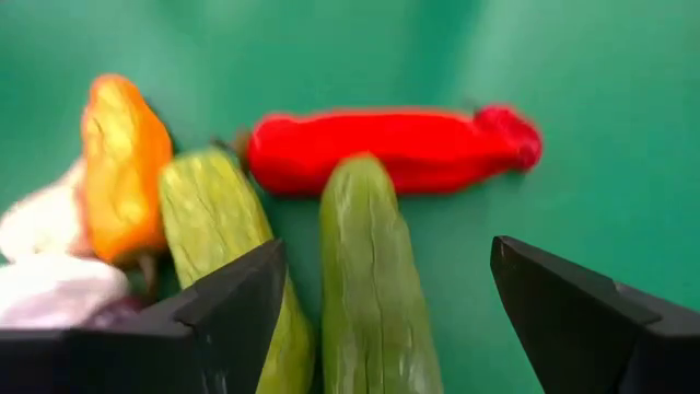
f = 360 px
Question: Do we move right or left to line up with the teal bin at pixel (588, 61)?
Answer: right

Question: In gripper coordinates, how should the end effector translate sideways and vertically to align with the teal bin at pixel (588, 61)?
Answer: right: 130 millimeters / up: 58 millimeters

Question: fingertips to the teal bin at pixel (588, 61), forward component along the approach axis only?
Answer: 127 millimeters

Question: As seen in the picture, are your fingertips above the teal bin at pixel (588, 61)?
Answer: no

